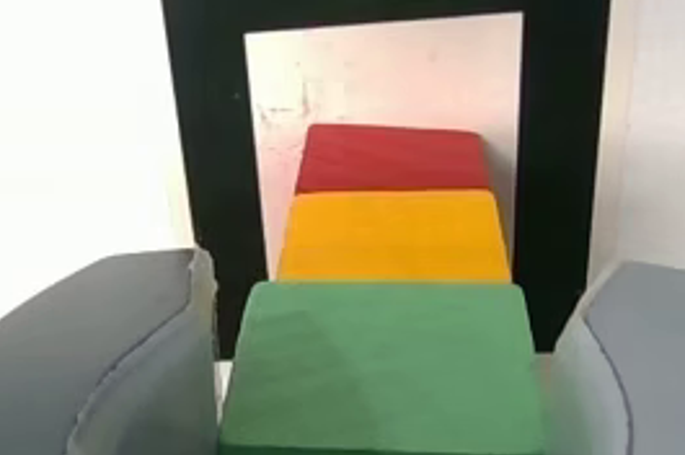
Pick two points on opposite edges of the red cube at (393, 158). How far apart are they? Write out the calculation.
True span ≈ 4.1 cm
Endpoints: (301, 158), (487, 158)
Span in the image = 487 − 301 = 186 px
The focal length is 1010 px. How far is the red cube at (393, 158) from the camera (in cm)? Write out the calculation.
Depth = focal length × true span ÷ span in the image = 1010 × 4.1 ÷ 186 = 22.3 cm
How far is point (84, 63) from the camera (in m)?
0.238
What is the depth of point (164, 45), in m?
0.233
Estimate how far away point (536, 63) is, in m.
0.223
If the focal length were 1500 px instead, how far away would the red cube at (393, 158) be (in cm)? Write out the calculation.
Depth = focal length × true span ÷ span in the image = 1500 × 4.1 ÷ 186 = 33.1 cm
